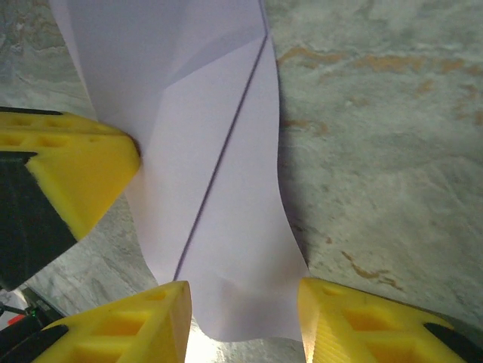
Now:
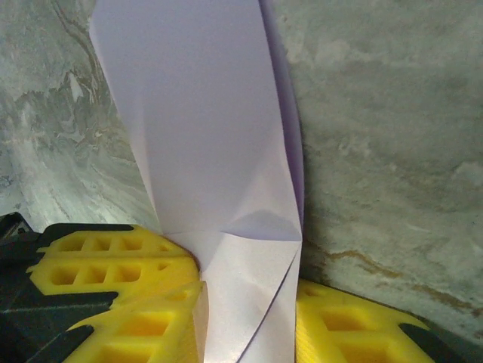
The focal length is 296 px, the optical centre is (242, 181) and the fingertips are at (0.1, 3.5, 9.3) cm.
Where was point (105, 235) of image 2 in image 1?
[24, 116]
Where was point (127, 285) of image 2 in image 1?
[48, 149]
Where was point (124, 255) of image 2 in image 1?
[49, 129]
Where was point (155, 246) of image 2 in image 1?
[88, 126]
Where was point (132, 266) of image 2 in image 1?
[58, 138]
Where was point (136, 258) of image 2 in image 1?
[63, 132]
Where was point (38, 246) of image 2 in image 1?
out of view
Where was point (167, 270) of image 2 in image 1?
[100, 144]
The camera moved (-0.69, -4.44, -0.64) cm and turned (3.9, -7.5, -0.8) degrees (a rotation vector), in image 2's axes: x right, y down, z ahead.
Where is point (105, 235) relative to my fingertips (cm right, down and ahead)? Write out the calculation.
In image 1: (24, 116)
Lens distortion: small
With the camera's turn undone = (24, 116) rotated by (-3.9, 7.5, 0.8) degrees = (82, 139)
Disparity in y = 139 - 235 = -96 px
Pixels from centre = 139 - 181 = -42 px
Depth = (focal length * move down - pixels from centre * move ahead) / disparity = (296 * (-4.44) - (-42) * (-0.64)) / (-96) = (-1314.24 - 26.88) / (-96) = -1341.12 / (-96) = 14.0 cm
Right of the camera = (x - centre x) * depth / focal length = (105 - 242) * 14.0 / 296 = -6.5 cm
Down from the camera = (y - centre y) * depth / focal length = (235 - 181) * 14.0 / 296 = 2.6 cm
Offset = (right, down, depth) - fingertips = (-6.5, 2.6, 14.0) - (0.1, 3.5, 9.3) = (-6.6, -0.9, 4.7) cm
If I closed now, would that point be between the fingertips? no
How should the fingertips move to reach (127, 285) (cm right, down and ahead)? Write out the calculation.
In image 1: (48, 149)
Lens distortion: small
With the camera's turn undone = (48, 149) rotated by (-3.9, 7.5, 0.8) degrees = (100, 169)
Disparity in y = 169 - 285 = -116 px
Pixels from centre = 169 - 181 = -12 px
Depth = (focal length * move down - pixels from centre * move ahead) / disparity = (296 * (-4.44) - (-12) * (-0.64)) / (-116) = (-1314.24 - 7.68) / (-116) = -1321.92 / (-116) = 11.4 cm
Right of the camera = (x - centre x) * depth / focal length = (127 - 242) * 11.4 / 296 = -4.4 cm
Down from the camera = (y - centre y) * depth / focal length = (285 - 181) * 11.4 / 296 = 4.0 cm
Offset = (right, down, depth) - fingertips = (-4.4, 4.0, 11.4) - (0.1, 3.5, 9.3) = (-4.5, 0.5, 2.1) cm
If I closed now, would that point be between the fingertips? no
